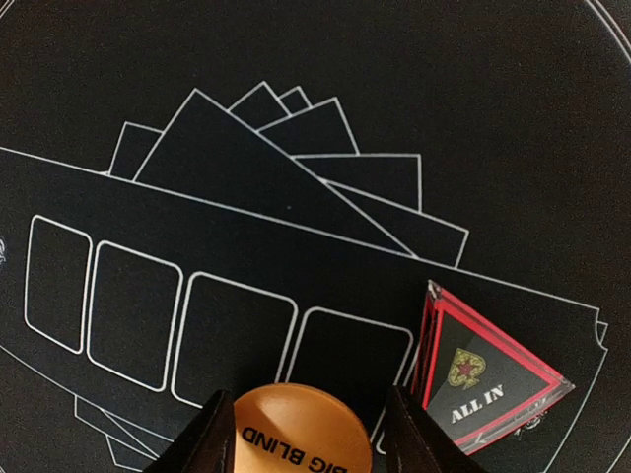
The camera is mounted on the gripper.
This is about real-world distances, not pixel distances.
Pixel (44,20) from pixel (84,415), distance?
That's roughly 16.5 cm.
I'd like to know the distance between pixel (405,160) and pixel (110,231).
~9.3 cm
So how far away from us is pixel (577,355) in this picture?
That's 9.1 cm.
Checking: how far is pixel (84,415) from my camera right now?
Roughly 10.2 cm.
